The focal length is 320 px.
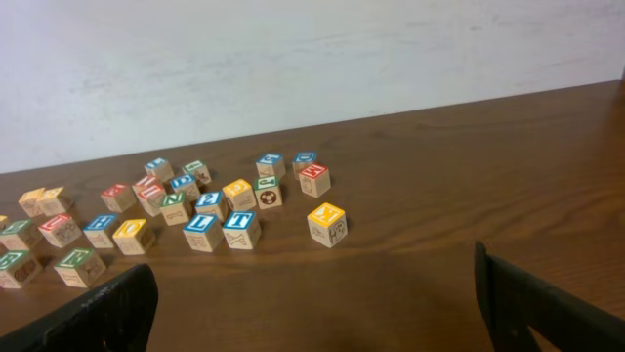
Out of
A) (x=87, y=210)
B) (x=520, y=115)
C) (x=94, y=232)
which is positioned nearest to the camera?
(x=94, y=232)

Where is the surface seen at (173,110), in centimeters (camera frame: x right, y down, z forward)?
(-25.8, -12.0, 59.7)

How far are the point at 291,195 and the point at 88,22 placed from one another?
1.484ft

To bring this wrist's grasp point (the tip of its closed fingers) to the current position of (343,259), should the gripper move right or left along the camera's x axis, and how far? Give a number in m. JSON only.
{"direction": "right", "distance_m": 0.034}

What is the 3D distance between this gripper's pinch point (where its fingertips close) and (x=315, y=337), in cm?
18.3

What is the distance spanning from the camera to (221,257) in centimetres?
34.6

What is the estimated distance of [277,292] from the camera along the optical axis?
29.5 centimetres

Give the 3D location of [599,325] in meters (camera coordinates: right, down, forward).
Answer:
(0.051, 0.027, 0.056)

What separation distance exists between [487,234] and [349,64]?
0.365m

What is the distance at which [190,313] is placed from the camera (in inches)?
11.42

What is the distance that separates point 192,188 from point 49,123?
15.81 inches

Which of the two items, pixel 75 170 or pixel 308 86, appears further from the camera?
pixel 75 170

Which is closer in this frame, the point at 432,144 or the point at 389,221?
the point at 389,221

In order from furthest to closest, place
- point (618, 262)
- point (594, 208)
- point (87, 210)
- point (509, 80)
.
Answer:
point (509, 80) > point (87, 210) > point (594, 208) > point (618, 262)

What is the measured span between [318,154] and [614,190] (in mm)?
362

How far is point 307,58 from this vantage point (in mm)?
549

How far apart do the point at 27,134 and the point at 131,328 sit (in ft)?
2.483

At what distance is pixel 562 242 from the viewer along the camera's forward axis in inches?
11.41

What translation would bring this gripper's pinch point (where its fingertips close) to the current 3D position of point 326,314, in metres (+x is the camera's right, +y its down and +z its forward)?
(0.015, 0.083, 0.173)

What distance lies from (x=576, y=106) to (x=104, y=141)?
857mm

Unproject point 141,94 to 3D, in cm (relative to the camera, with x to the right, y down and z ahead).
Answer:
(-31.1, -14.8, 58.1)

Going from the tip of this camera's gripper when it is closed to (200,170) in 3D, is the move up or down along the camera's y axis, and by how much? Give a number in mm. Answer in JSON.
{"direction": "up", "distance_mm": 41}

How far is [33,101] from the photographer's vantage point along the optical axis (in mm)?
588

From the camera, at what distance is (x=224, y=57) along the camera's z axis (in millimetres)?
548

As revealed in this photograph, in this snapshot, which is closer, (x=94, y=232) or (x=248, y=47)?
(x=94, y=232)

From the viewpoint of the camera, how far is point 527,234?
0.305 metres

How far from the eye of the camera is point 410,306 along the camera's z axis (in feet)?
0.857
